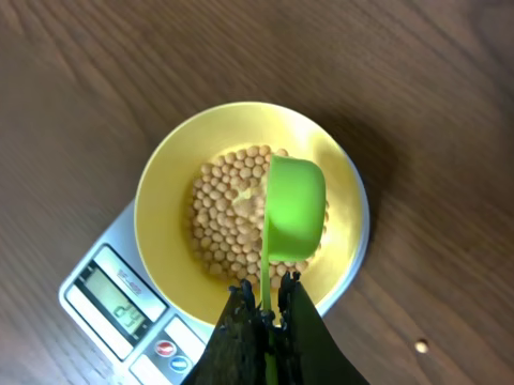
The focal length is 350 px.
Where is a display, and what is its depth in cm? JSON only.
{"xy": [129, 317], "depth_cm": 24.5}
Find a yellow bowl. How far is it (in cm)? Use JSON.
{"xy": [233, 126], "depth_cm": 20.5}
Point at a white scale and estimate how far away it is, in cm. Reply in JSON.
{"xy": [148, 337], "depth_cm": 24.2}
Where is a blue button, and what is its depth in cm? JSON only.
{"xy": [179, 364], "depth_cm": 23.6}
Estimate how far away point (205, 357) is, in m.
0.062
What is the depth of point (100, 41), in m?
0.302
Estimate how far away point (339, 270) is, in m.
0.172
